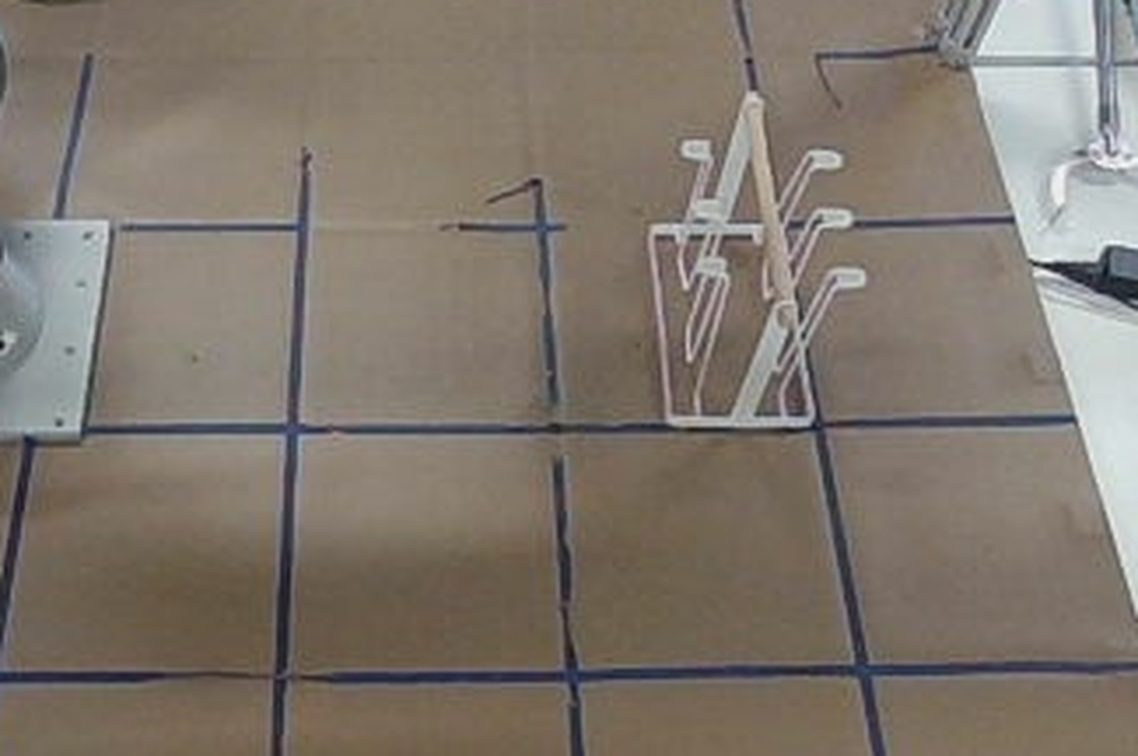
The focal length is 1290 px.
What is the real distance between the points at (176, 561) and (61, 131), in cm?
53.7
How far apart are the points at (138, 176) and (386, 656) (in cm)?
59.3
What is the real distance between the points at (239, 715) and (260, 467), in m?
0.232
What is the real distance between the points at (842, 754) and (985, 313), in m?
0.482
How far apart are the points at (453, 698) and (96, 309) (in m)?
0.514
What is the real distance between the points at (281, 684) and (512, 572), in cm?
21.9
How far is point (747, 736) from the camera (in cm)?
103.2
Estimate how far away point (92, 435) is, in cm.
118.3
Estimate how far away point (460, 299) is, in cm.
125.6
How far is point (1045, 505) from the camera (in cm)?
113.2
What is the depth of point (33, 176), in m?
1.336
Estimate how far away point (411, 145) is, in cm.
135.3
